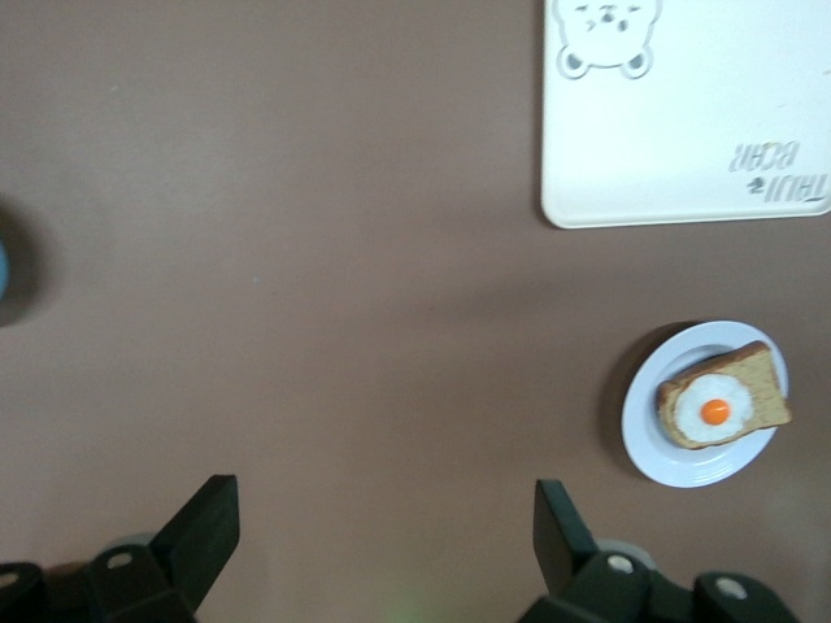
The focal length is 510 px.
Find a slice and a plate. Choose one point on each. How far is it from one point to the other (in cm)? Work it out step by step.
Slice: at (722, 399), depth ≈ 60.1 cm
Plate: at (673, 466), depth ≈ 63.3 cm
Difference in the image plane ≈ 10.1 cm
Depth difference = 63.3 - 60.1 = 3.2 cm
Straight-line distance = sqrt(difference in the image plane^2 + depth difference^2) = sqrt(10.1^2 + 3.2^2) = 10.6 cm
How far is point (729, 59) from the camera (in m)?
0.541
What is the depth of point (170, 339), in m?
0.529
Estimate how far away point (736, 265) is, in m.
0.608
